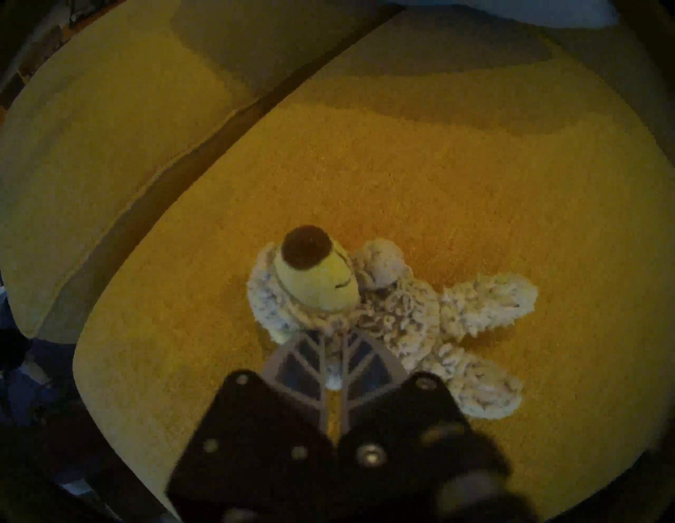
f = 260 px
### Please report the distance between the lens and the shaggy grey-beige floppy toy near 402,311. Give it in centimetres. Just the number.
10.8

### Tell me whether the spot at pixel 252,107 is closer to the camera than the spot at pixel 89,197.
no

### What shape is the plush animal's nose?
Rounded, like an oval

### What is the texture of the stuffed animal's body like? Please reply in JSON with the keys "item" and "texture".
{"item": "stuffed animal's body", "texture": "shaggy and curly"}

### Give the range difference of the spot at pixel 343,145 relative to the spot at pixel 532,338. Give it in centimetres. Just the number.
4.3

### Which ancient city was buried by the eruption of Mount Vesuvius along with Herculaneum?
Pompeii was buried by the eruption in 79 AD.

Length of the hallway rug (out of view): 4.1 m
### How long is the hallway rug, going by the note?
4.1 m

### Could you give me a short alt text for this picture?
Gripper above a plush toy on a yellow cushion

